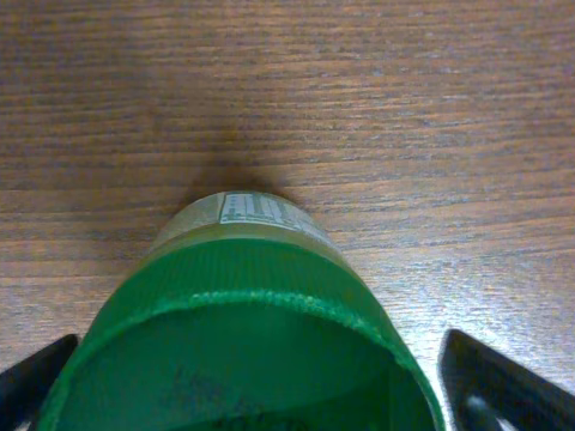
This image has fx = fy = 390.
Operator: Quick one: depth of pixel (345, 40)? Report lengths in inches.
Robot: 5.1 inches.
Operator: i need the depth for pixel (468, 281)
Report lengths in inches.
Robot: 6.0 inches.
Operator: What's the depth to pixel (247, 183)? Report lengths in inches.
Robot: 5.4 inches.
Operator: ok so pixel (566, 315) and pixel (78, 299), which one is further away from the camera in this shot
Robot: Pixel (566, 315).
